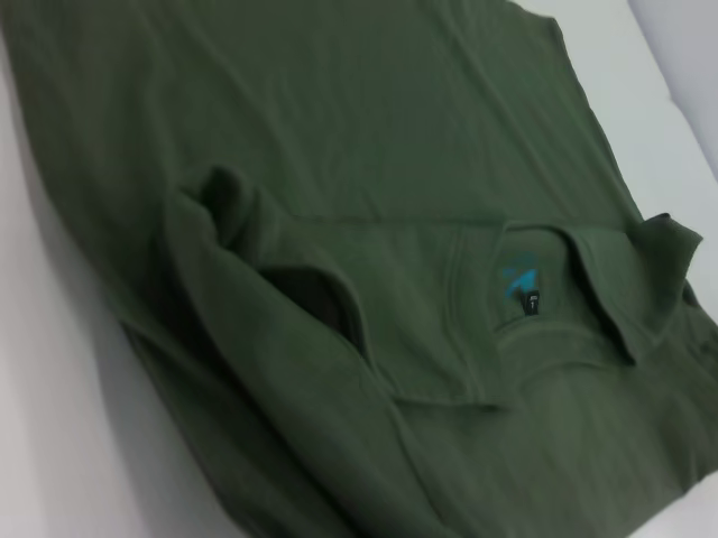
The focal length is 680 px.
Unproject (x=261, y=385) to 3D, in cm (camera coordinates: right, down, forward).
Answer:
(-3.1, 3.9, 23.9)

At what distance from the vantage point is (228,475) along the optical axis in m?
0.221

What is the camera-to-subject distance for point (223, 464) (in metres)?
0.221

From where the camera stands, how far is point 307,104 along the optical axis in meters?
0.333

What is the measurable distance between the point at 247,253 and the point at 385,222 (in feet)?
0.311

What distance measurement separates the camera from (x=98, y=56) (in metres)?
0.249

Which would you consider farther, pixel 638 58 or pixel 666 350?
pixel 638 58

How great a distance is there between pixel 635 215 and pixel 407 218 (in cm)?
27.5

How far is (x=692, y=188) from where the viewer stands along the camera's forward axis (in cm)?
74.1

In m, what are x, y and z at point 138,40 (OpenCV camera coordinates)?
(-0.082, -0.090, 0.267)

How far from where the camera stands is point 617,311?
18.47 inches

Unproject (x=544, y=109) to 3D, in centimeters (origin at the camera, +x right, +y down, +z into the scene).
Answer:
(14.9, -12.7, 53.2)

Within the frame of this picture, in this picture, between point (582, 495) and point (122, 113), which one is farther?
point (582, 495)

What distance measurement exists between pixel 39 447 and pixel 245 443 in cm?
6.6

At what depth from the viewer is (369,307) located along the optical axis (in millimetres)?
306

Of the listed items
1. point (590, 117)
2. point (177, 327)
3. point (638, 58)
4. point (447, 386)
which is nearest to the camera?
point (177, 327)

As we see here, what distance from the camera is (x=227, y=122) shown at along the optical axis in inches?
11.32

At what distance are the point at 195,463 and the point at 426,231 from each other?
18.6cm

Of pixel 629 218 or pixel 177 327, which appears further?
pixel 629 218

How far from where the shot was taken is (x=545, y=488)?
34.7cm

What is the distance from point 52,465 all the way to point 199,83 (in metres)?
0.163

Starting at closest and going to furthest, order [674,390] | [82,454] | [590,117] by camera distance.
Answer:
1. [82,454]
2. [674,390]
3. [590,117]

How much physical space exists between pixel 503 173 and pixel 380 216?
142 mm
